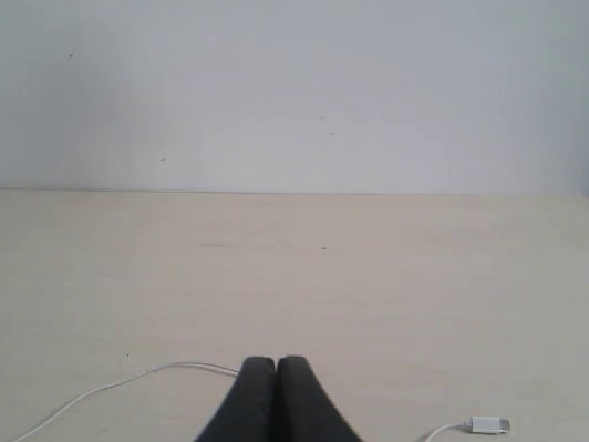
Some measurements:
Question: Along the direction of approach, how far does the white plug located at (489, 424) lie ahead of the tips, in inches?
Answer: 7.9 inches.

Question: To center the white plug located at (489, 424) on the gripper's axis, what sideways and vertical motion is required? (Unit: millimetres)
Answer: Right by 146 millimetres, down by 168 millimetres.

